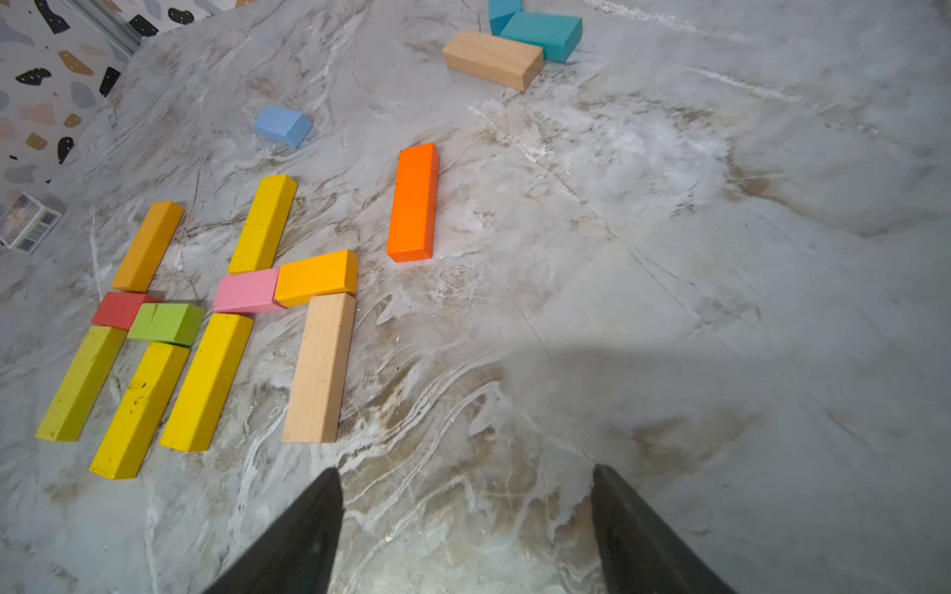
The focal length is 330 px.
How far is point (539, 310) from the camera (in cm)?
19.9
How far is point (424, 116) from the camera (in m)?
0.292
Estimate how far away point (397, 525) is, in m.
0.179
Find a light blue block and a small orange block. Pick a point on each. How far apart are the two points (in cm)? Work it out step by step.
Light blue block: at (553, 31), depth ≈ 26.2 cm
Small orange block: at (417, 172), depth ≈ 24.9 cm
Gap in the image plane ≈ 15.0 cm
Depth gap = 26.2 - 24.9 = 1.3 cm
Straight-line distance = sqrt(gap in the image plane^2 + depth gap^2) = sqrt(15.0^2 + 1.3^2) = 15.1 cm
